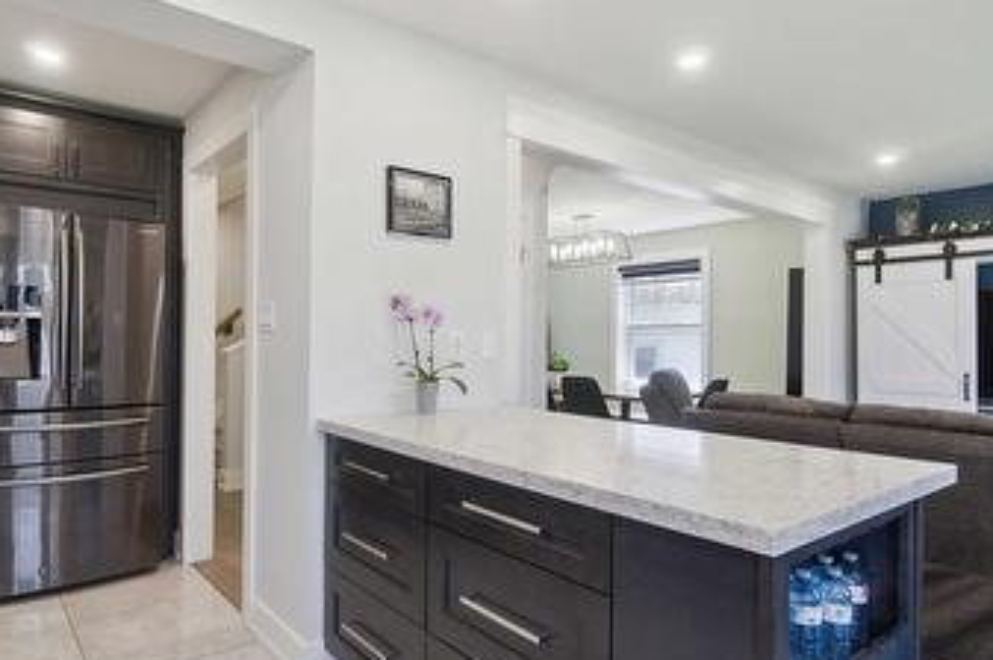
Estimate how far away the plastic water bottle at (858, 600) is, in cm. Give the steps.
Edge pixels: (849, 549), (863, 646)
True size ~ 20.6 cm
Size in pixels = sqrt((863 - 849)**2 + (646 - 549)**2) = 98 px
Focal length ~ 630 px
Depth = focal length * true size / size in pixels = 630 * 20.6 / 98 = 132.4 cm
